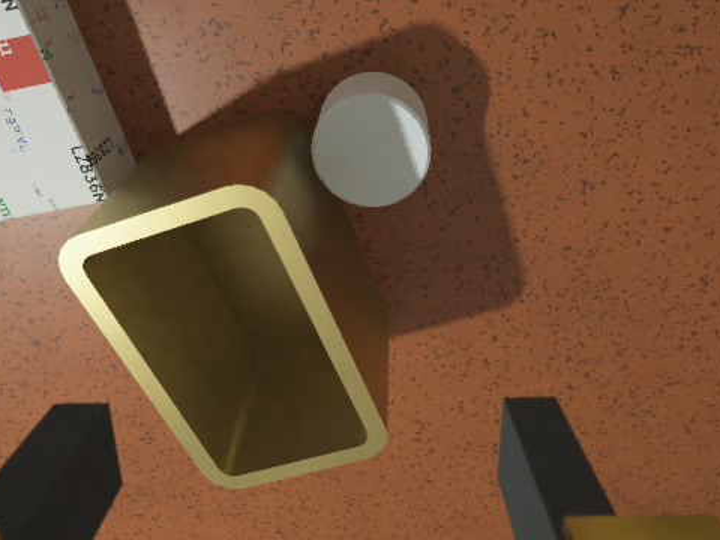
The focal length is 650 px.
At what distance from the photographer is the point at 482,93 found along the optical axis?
257 mm

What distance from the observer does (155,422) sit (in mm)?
358

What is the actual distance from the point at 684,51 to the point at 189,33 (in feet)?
0.626

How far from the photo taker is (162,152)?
266 millimetres

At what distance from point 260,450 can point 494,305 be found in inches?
4.98

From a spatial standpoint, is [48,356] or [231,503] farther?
[231,503]

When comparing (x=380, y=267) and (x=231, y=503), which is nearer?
(x=380, y=267)

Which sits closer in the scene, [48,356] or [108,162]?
[108,162]

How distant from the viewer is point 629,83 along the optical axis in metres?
0.252

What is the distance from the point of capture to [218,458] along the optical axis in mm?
264

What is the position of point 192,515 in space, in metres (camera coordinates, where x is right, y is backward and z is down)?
(-0.101, -0.397, 0.148)

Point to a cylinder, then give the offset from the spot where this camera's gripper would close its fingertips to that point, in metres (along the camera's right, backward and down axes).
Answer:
[372, 140], offset (0.013, -0.122, -0.077)

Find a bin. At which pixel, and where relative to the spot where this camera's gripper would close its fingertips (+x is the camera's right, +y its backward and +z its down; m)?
[240, 303], offset (-0.048, -0.198, -0.013)

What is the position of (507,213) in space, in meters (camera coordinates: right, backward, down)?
(0.065, -0.283, -0.025)

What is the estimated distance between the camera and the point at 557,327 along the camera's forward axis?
1.029 feet

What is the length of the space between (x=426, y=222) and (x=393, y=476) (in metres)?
0.164

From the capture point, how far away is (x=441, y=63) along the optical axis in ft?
0.826

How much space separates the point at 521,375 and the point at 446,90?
0.154 m

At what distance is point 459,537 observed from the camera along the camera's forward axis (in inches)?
15.67
